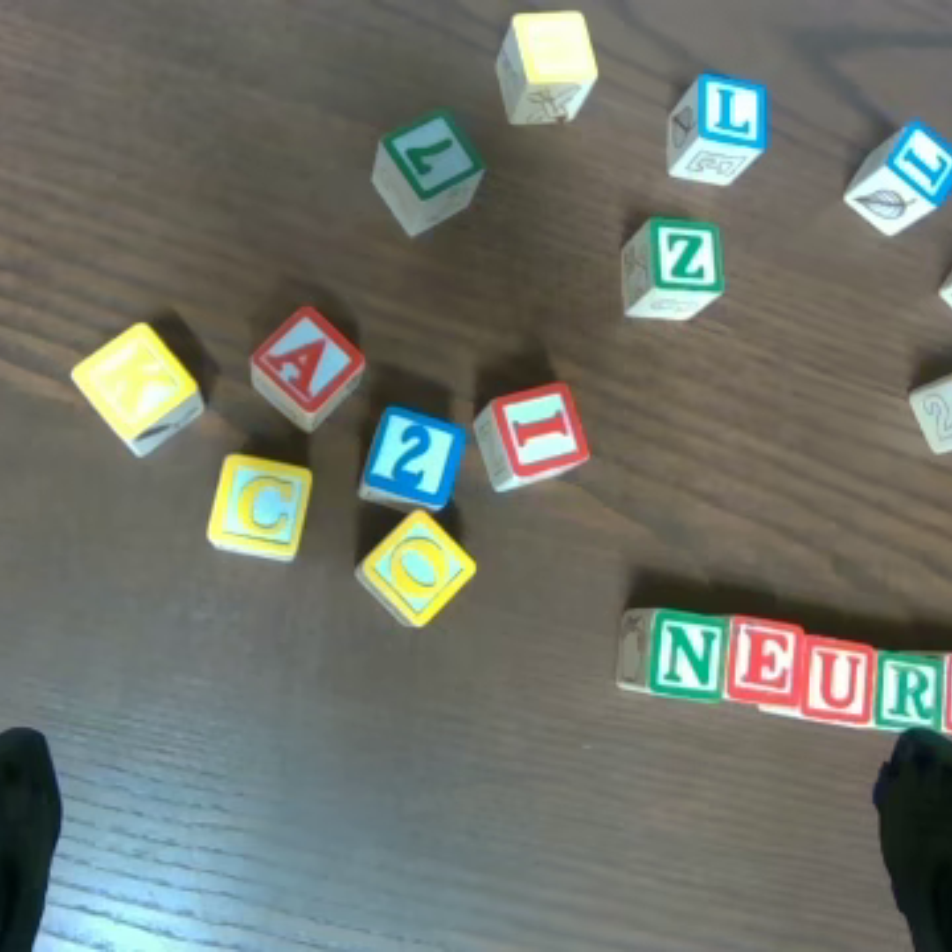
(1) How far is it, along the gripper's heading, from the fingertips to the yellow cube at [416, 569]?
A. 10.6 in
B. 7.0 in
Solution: B
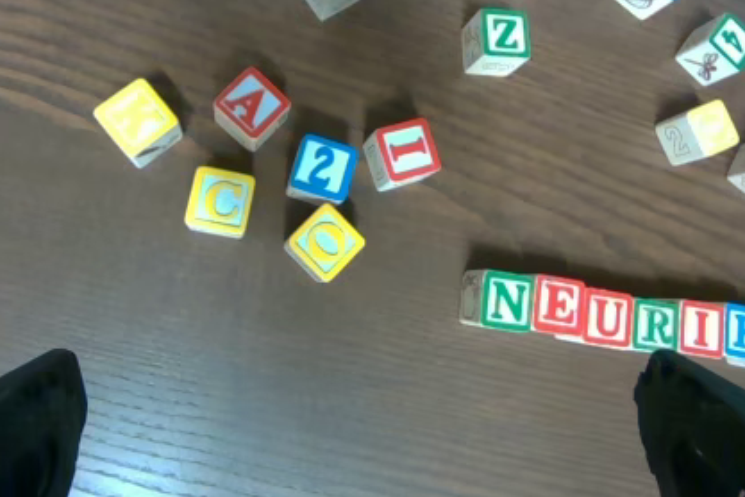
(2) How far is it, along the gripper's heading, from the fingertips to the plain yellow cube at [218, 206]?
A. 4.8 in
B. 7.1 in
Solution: B
